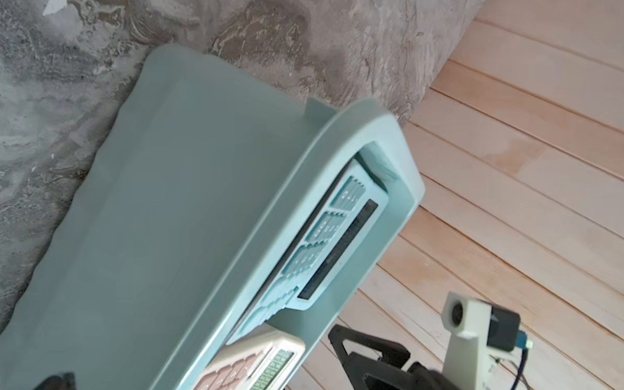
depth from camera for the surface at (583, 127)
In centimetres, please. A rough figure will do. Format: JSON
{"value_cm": 64}
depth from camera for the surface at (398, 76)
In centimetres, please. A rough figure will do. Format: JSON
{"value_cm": 53}
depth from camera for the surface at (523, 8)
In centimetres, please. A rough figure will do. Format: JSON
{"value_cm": 65}
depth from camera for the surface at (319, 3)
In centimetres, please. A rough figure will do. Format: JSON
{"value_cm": 30}
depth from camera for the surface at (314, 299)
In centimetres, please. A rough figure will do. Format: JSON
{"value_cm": 29}
